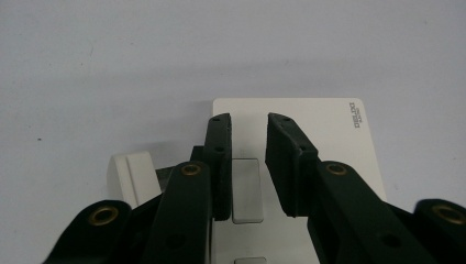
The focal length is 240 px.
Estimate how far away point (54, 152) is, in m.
0.14
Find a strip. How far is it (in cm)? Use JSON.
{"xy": [330, 127], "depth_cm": 12.6}
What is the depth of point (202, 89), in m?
0.15
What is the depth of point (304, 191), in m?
0.08
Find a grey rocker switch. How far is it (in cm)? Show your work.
Location: (245, 190)
Opposite edges: (247, 158), (247, 222)
Size in pixels = 222 - 158 = 64 px
Real size ≈ 2.9 cm
Depth = focal length * real size / size in pixels = 240 * 2.9 / 64 = 10.9 cm
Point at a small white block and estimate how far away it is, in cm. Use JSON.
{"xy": [134, 169], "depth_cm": 10.2}
